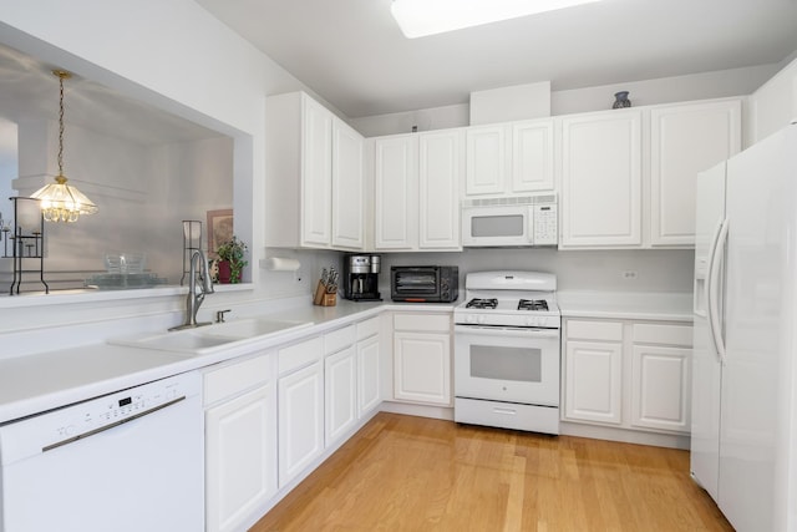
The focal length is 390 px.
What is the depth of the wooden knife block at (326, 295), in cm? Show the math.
Edge pixels: (322, 281), (322, 306)
True span: about 19.6 cm
Apparent span = 306 - 281 = 25 px
Distance = focal length * true span / apparent span = 390 * 19.6 / 25 = 305.8 cm
